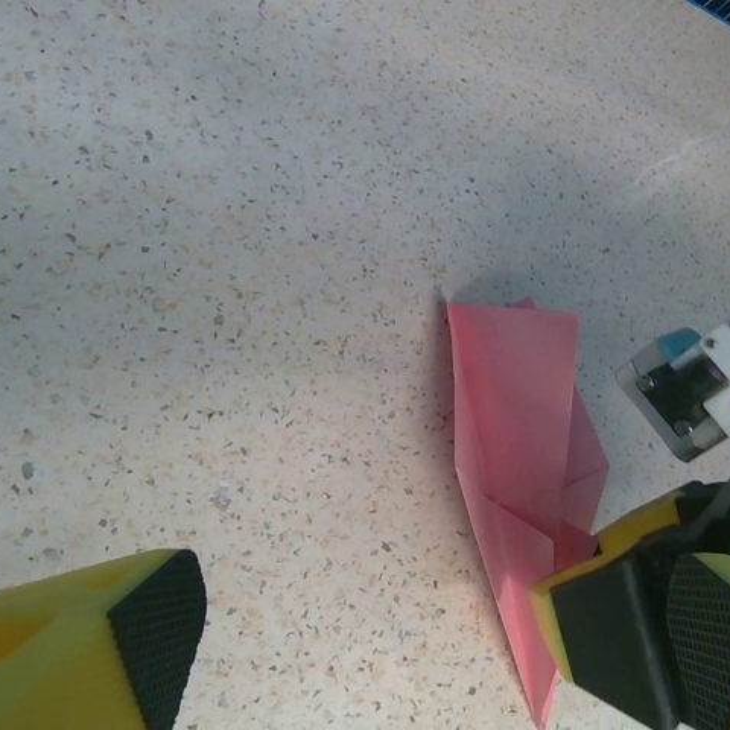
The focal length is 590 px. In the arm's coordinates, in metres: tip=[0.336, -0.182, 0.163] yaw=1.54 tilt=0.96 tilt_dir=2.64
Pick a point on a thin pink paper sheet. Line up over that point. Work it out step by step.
Thin pink paper sheet: at (530, 460)
Spot straight below the gripper: (208, 575)
Error right in the picture ≈ 0.133 m
Error up in the picture ≈ 0.053 m
Picture right, in the arm's axes = (cos(yaw), sin(yaw)) = (cos(1.54), sin(1.54)) = (0.031, 1.000)
Picture up, in the arm's axes = (-sin(yaw), cos(yaw)) = (-1.000, 0.031)
Move = error right × picture right + error up × picture up = 0.133 × (0.031, 1.000) + 0.053 × (-1.000, 0.031) = (-0.049, 0.135) m
New position = tip + move = (0.336, -0.182) + (-0.049, 0.135) = (0.287, -0.047) m
Length of the move = √((-0.049)² + 0.135²) = 0.144 m
Lined up to begin with (within 0.02 m)? 0.144 ≥ 0.02, so no
